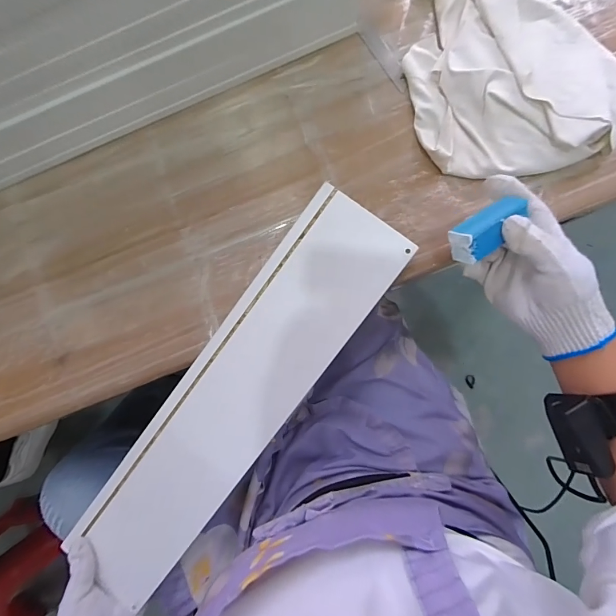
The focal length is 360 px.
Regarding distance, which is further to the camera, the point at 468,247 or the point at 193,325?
the point at 193,325

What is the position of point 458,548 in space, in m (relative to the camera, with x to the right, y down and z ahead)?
(0.104, 0.165, 0.251)

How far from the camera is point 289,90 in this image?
0.42 metres

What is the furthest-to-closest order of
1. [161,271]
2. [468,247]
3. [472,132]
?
[161,271] > [472,132] > [468,247]

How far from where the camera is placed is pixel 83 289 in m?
0.43

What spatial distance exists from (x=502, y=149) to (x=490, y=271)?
130mm

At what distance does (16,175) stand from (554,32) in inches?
24.80

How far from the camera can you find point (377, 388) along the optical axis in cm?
45.7

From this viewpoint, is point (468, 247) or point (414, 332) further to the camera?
point (414, 332)

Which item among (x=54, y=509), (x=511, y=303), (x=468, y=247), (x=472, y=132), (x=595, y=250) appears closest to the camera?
(x=468, y=247)

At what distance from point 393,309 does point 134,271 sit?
34.0 cm

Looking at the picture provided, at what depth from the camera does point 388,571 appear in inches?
9.34

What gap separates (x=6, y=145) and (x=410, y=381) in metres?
0.55

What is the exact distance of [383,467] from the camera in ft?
1.44

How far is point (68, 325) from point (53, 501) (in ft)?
0.79

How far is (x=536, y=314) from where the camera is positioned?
0.33m

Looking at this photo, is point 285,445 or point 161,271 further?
point 285,445

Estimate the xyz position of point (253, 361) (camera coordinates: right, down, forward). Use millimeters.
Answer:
(-59, 57, 392)

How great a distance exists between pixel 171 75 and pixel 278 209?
187mm

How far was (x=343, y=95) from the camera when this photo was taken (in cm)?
41.6

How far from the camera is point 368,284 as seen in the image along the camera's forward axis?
1.236 feet

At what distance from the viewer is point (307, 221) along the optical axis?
1.254ft

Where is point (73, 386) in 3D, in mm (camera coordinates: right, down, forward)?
(-276, 92, 426)
